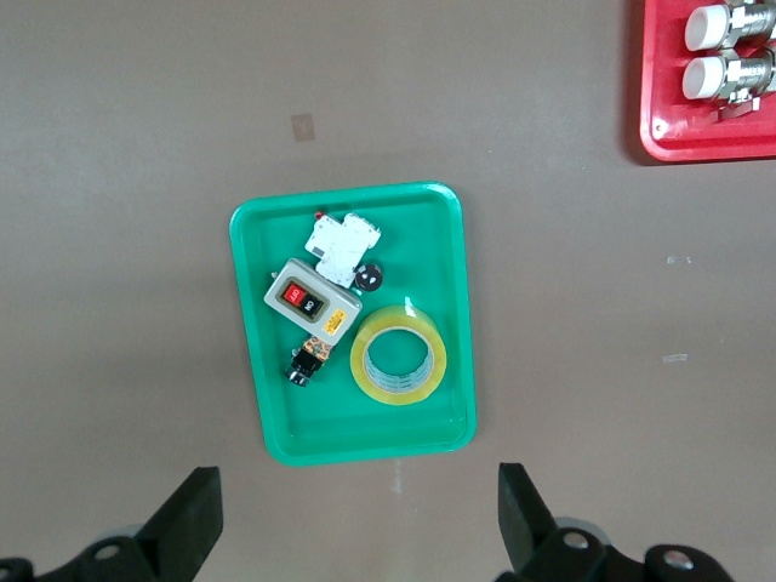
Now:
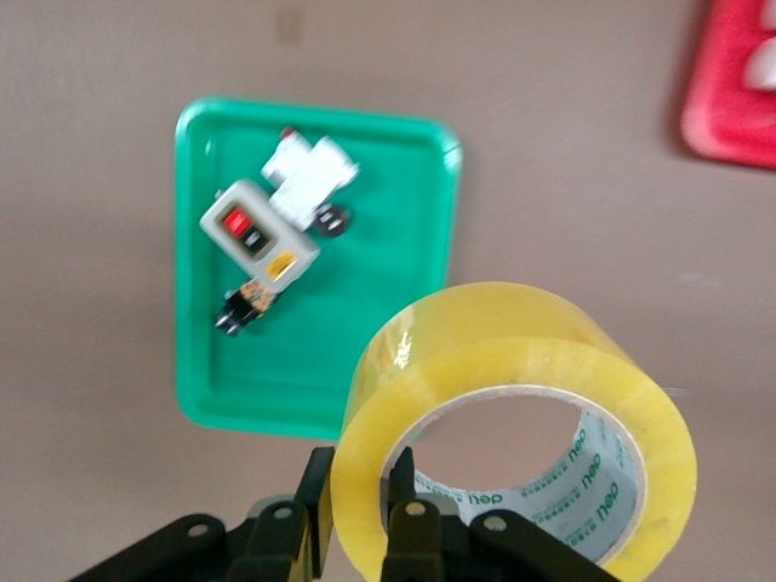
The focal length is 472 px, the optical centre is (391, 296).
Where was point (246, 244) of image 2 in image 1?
[305, 310]
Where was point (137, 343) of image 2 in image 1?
[223, 408]
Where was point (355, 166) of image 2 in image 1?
[378, 230]
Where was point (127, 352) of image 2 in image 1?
[216, 416]
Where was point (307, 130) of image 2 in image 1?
[332, 207]
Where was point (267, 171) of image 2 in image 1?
[309, 248]
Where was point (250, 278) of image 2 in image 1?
[310, 336]
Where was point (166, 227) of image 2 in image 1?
[231, 307]
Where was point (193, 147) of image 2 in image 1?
[245, 241]
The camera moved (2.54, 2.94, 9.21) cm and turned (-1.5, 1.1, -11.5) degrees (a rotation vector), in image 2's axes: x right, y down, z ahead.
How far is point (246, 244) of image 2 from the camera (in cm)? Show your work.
Match in image 1: (305, 310)
Lens distortion: small
Corrected for the turn = (305, 310) rotated by (1.5, -1.1, 11.5) degrees = (296, 279)
Disparity in x = 296 - 246 = 50 px
Pixels from centre = 296 - 391 = -95 px
Depth = (focal length · move right - pixels from centre · move ahead) / disparity = (472 · 2.54 - (-95) · 9.21) / 50 = (1198.88 - (-874.95)) / 50 = 2073.83 / 50 = 41.5 cm
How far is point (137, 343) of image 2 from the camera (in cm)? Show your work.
Match in image 1: (223, 408)
Lens distortion: small
Corrected for the turn = (223, 408) rotated by (1.5, -1.1, 11.5) degrees = (196, 359)
Disparity in x = 196 - 137 = 59 px
Pixels from centre = 196 - 391 = -195 px
Depth = (focal length · move right - pixels from centre · move ahead) / disparity = (472 · 2.54 - (-195) · 9.21) / 59 = (1198.88 - (-1795.95)) / 59 = 2994.83 / 59 = 50.8 cm
